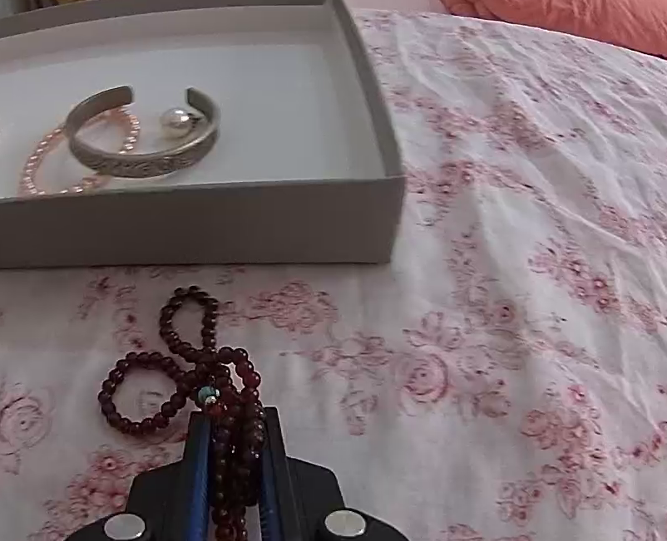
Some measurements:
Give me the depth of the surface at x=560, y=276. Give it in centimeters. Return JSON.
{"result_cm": 17.1}
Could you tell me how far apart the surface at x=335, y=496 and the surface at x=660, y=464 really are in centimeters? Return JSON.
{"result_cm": 10.8}
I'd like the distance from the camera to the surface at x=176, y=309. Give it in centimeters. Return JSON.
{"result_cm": 15.0}
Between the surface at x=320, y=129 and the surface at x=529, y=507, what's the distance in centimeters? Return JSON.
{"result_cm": 16.8}
